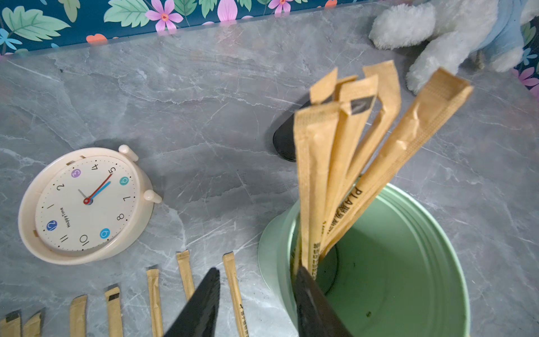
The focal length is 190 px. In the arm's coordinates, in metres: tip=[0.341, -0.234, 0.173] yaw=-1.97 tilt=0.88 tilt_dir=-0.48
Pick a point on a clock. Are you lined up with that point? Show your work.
Clock: at (88, 200)
Spot straight below the gripper: (248, 264)
Error right in the picture ≈ -0.187 m
Error up in the picture ≈ 0.064 m
Picture right, in the arm's axes = (cos(yaw), sin(yaw)) = (cos(-1.97), sin(-1.97)) = (-0.389, -0.921)
Picture up, in the arm's axes = (-sin(yaw), cos(yaw)) = (0.921, -0.389)
Move = error right · picture right + error up · picture up = -0.187 · (-0.389, -0.921) + 0.064 · (0.921, -0.389) = (0.132, 0.147) m
New position = tip + move = (0.341, -0.234) + (0.132, 0.147) = (0.473, -0.087) m
Distance to move = √(0.132² + 0.147²) = 0.198 m
Lined up (within 0.02 m)? 0.198 ≥ 0.02, so no
